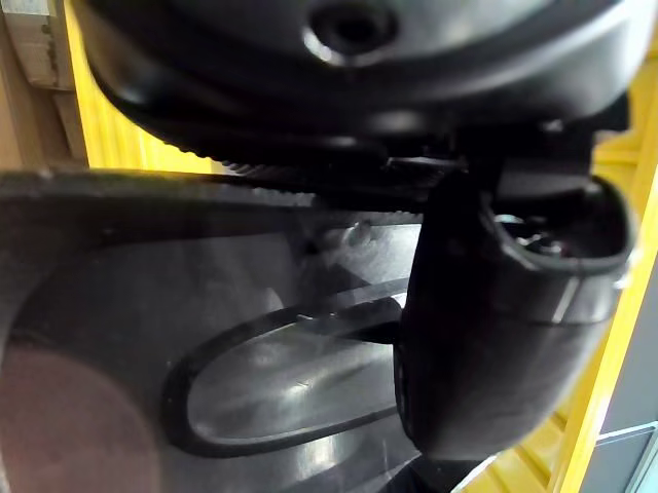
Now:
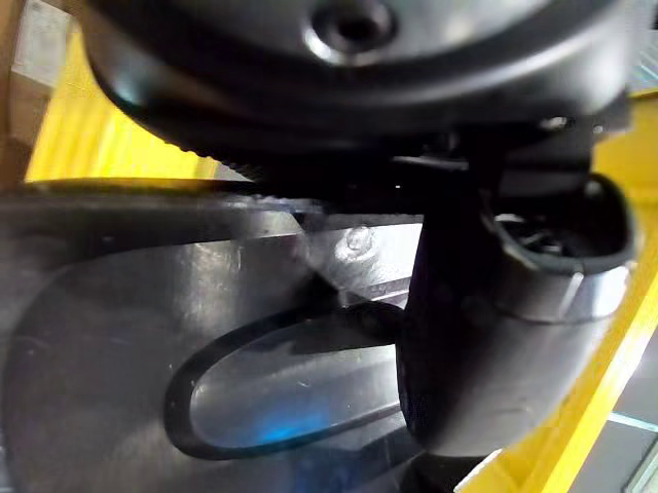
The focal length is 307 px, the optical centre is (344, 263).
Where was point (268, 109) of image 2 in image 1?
on the gripper
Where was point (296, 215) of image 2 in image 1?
moved
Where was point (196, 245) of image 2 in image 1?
moved
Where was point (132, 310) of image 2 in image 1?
moved
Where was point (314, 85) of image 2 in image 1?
on the gripper
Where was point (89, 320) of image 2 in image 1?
moved
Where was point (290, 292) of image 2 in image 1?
moved
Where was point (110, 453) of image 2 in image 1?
moved
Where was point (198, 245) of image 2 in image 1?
moved
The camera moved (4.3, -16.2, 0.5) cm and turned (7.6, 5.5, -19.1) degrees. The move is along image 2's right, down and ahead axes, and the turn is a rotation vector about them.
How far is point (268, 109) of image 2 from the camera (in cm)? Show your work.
Same point in image 1: it moves with the camera, so can't triangulate
Depth by eye: about 4.8 cm
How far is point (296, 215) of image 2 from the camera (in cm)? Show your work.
Same point in image 1: it moved, so can't triangulate
Depth by eye: about 7.3 cm
